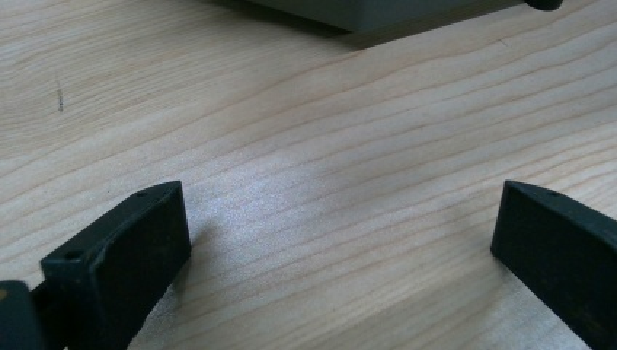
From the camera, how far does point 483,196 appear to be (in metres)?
0.121

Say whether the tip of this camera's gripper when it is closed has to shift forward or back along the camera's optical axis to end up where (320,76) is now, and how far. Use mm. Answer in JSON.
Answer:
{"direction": "forward", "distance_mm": 34}

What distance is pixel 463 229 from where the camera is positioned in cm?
11.5

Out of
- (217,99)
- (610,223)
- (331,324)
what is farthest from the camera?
(217,99)

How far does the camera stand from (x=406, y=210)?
119 millimetres

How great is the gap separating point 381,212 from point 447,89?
69mm

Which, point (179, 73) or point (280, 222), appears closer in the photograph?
point (280, 222)

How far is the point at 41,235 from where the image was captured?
11.3cm

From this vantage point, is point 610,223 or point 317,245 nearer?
point 610,223

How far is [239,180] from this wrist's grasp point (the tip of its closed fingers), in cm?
3.9

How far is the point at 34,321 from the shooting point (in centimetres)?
4.7

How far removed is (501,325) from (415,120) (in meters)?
0.082

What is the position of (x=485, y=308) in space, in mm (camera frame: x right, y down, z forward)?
(59, 44, 103)

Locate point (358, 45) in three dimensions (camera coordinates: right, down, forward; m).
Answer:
(0.026, -0.064, 0.157)

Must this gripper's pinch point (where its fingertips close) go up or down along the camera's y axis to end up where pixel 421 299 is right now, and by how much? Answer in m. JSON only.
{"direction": "down", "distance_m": 0.035}

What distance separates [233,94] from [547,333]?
0.145m

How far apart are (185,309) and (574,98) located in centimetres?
18.2

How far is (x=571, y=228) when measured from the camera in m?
0.067

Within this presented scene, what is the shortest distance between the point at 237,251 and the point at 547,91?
0.506 feet

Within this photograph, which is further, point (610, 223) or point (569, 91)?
point (569, 91)

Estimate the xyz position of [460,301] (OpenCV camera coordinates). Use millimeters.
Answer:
(51, 42, 104)

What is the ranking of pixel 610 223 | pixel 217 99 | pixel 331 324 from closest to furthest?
pixel 610 223 → pixel 331 324 → pixel 217 99

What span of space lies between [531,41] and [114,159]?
20.5 cm

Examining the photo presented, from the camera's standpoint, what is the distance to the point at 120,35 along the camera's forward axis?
15.8 cm

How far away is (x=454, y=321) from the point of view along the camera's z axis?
0.332 feet

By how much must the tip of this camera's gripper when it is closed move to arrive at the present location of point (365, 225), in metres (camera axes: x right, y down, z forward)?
(0.011, 0.012, 0.003)

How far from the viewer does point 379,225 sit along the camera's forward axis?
116mm
